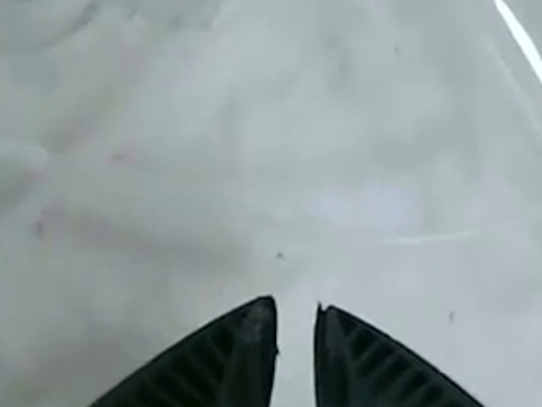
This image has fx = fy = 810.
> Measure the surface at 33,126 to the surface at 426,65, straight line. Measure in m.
0.073m.
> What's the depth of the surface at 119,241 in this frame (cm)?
13.8cm.
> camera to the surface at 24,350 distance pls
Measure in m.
0.133m.
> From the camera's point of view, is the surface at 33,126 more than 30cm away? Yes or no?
No.
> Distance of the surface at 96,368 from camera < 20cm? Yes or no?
Yes.
